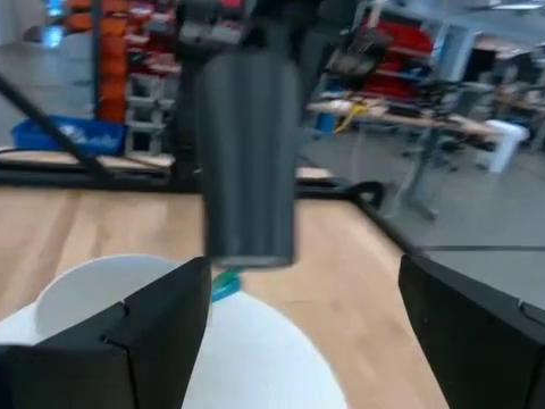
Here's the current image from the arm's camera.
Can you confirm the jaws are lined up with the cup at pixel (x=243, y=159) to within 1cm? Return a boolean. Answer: false
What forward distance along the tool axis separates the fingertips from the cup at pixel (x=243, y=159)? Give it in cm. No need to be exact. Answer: 12cm
